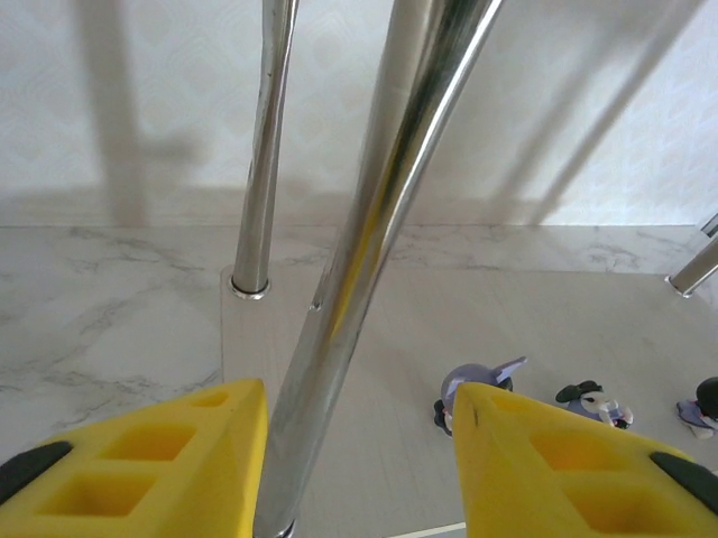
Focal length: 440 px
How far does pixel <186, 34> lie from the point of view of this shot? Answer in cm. It's roughly 31.5 cm from the lens.
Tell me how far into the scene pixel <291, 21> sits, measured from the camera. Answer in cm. 19.4 cm or so.
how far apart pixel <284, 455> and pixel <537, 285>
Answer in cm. Roughly 33.8 cm.
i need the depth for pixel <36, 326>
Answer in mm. Around 329 mm.
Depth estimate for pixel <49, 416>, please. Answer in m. It's roughly 0.288 m from the lens.
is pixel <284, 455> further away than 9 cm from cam Yes
